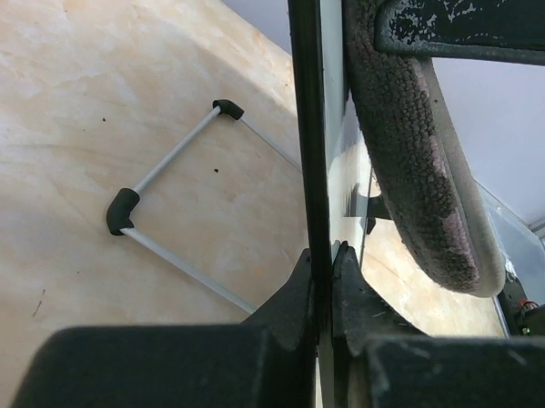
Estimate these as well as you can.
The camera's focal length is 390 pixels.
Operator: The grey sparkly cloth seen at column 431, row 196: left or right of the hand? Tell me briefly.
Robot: My answer: right.
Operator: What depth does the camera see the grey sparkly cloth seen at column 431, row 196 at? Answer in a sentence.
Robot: The camera is 121 mm from the grey sparkly cloth seen at column 431, row 196.
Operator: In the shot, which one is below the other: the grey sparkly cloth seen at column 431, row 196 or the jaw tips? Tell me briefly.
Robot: The jaw tips appear below the grey sparkly cloth seen at column 431, row 196 in the shot.
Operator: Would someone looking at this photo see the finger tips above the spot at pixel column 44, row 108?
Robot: No.
